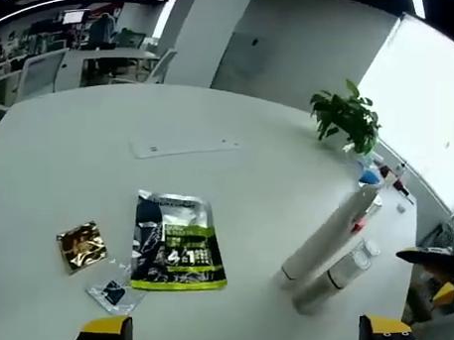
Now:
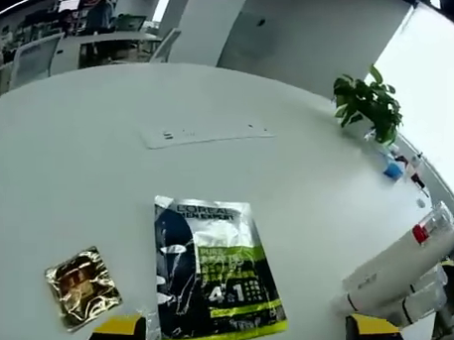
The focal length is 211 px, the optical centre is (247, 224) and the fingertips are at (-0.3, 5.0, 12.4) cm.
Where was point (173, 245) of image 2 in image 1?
[147, 221]
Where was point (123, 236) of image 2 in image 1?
[113, 215]
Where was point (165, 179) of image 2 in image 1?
[148, 181]
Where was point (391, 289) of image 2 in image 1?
[323, 264]
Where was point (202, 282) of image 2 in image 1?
[165, 247]
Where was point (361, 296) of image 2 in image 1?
[295, 269]
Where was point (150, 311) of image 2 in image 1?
[126, 263]
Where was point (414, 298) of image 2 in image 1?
[338, 267]
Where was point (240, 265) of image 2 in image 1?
[195, 238]
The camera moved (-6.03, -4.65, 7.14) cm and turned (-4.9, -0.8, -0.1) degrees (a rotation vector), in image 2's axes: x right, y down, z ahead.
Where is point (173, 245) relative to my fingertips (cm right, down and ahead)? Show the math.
Same point in image 1: (147, 221)
Lens distortion: small
With the camera's turn undone = (147, 221) rotated by (4.9, 0.8, 0.1) degrees = (150, 203)
Parallax in y = 203 - 245 = -42 px
Pixels from centre = 203 - 224 = -21 px
Depth = (focal length · move down - pixels from centre · move ahead) / parallax = (211 · (-4.65) - (-21) · 7.14) / (-42) = (-981.15 - (-149.94)) / (-42) = -831.21 / (-42) = 19.8 cm
Right of the camera ≈ -7.3 cm
Down from the camera ≈ 2.1 cm
From the fingertips = (right, down, depth) - fingertips = (-7.3, 2.1, 19.8) - (-0.3, 5.0, 12.4) = (-7.0, -2.9, 7.4) cm
Between the fingers? no
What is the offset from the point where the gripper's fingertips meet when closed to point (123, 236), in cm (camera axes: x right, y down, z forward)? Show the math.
Same point in image 1: (113, 215)
Lens distortion: too large to triangulate
Estimated depth ≈ 18.4 cm
Right of the camera ≈ -12.3 cm
Down from the camera ≈ 1.2 cm
From the fingertips = (right, down, depth) - fingertips = (-12.3, 1.2, 18.4) - (-0.3, 5.0, 12.4) = (-12.0, -3.8, 6.0) cm
Between the fingers? no
